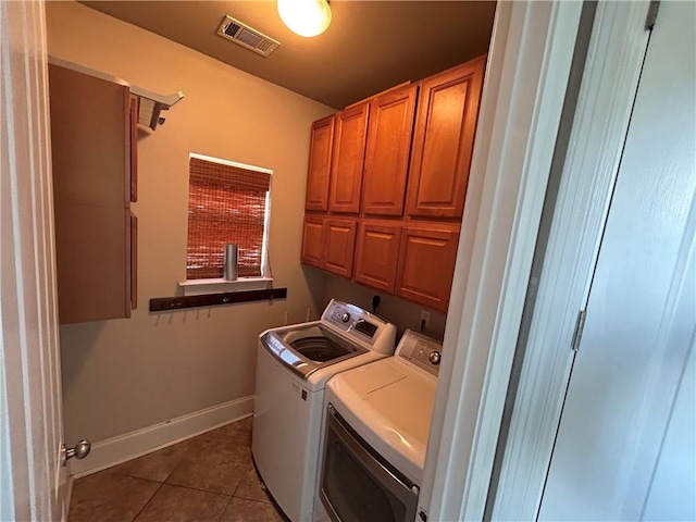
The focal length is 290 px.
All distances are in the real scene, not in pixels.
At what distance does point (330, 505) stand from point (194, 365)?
52.0 inches

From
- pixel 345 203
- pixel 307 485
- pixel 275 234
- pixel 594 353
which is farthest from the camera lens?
pixel 275 234

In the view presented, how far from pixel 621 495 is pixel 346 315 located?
1523 mm

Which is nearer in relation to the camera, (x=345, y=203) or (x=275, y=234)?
(x=345, y=203)

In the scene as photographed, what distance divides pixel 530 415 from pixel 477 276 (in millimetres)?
327

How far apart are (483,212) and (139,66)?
2064 millimetres

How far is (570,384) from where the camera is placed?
622 mm

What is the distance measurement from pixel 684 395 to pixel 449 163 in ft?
3.54

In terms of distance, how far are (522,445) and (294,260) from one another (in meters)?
2.06

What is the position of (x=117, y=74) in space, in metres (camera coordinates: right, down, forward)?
(-1.26, -1.02, 1.59)

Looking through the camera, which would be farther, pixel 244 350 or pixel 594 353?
pixel 244 350

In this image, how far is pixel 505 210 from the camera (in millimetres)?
539

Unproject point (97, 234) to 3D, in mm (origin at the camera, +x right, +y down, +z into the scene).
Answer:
(-1085, -115, 1259)

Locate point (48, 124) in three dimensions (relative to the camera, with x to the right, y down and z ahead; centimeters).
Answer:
(-70, -32, 68)

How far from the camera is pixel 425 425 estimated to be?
1147 millimetres

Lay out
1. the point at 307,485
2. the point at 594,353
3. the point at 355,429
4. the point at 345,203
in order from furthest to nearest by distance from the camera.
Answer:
1. the point at 345,203
2. the point at 307,485
3. the point at 355,429
4. the point at 594,353

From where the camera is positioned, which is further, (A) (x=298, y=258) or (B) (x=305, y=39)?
(A) (x=298, y=258)

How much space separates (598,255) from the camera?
0.58m

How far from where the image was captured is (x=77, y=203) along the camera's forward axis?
120cm

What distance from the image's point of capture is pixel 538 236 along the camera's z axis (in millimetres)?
575

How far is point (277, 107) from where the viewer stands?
2164 millimetres

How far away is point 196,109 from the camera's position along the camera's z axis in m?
1.85

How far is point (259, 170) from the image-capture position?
2174mm
